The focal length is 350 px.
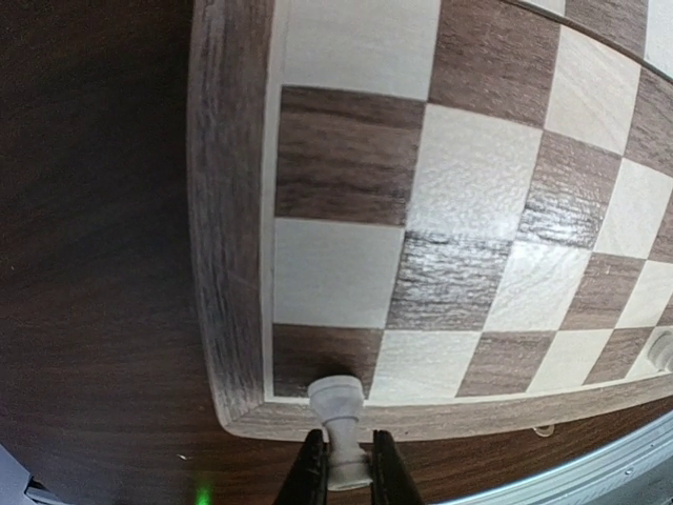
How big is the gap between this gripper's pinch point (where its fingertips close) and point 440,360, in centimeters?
3.8

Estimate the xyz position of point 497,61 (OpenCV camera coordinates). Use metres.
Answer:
(0.034, -0.045, 0.065)

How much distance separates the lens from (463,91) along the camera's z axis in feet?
0.23

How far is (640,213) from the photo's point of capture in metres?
0.09

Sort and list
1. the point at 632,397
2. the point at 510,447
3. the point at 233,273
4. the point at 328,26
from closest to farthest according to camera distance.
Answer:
the point at 328,26 → the point at 233,273 → the point at 632,397 → the point at 510,447

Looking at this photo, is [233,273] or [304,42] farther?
[233,273]

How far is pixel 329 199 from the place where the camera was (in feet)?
0.26

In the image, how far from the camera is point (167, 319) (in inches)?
4.74

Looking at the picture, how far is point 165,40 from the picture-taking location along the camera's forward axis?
78 mm

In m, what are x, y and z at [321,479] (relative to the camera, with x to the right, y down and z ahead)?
(-0.006, 0.049, 0.070)

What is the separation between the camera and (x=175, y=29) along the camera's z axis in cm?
7.7

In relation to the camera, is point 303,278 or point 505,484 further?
point 505,484

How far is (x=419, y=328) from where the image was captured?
97 millimetres

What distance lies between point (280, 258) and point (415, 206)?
3.4 cm

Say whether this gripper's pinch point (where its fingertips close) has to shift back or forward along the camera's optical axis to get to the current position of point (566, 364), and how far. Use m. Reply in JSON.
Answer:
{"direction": "forward", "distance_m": 0.019}

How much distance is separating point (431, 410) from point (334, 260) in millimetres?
69

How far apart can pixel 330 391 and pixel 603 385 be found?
123 millimetres

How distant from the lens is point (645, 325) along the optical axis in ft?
0.36

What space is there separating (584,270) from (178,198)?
128 millimetres

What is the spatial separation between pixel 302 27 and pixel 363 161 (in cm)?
3.2

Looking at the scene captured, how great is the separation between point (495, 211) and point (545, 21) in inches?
1.95

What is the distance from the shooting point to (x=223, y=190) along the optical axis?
7.5 cm

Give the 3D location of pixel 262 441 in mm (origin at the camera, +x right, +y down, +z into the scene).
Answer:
(-41, 88, 156)

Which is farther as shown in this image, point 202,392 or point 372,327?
point 202,392

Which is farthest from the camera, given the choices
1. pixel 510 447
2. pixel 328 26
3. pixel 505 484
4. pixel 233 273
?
pixel 505 484

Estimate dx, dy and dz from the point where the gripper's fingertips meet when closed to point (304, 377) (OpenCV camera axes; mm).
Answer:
(-14, -18, 10)

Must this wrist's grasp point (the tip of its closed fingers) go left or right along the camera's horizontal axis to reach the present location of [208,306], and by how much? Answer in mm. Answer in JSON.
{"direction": "left", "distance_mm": 38}
